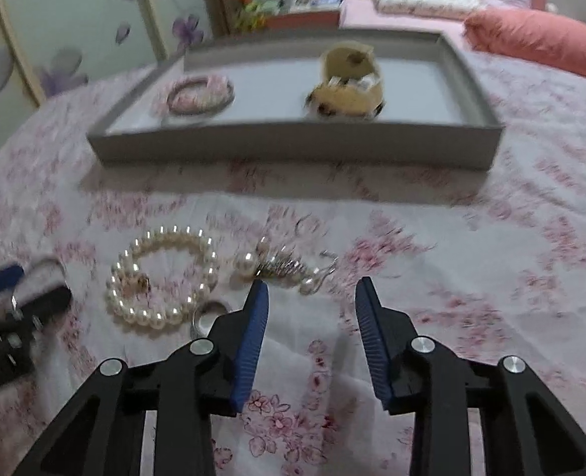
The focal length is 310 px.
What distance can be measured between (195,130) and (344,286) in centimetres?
13.9

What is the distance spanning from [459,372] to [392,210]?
4.48 inches

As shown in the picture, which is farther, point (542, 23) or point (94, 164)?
point (542, 23)

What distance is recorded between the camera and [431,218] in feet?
0.52

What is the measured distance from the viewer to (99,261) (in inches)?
7.00

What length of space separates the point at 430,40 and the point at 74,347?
421 mm

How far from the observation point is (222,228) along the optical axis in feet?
0.59

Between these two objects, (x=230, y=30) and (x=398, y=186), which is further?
(x=230, y=30)

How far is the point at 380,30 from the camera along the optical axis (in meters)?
0.28

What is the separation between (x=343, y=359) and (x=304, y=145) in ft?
0.42

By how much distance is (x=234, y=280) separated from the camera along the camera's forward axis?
156 millimetres

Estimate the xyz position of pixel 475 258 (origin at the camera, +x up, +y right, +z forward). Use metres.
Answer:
(-0.012, 0.093, 0.140)

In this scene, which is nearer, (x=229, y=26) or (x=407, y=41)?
(x=407, y=41)

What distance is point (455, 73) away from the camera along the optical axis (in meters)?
0.23

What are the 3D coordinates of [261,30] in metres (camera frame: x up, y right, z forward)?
(1.344, -0.231, 1.693)

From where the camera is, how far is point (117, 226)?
0.19 meters

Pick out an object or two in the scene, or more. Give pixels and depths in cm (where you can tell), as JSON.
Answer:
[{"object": "pearl bracelet", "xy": [117, 285]}, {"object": "dangling pearl earring", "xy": [283, 268], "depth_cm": 15.6}]

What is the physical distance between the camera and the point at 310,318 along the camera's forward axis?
138mm
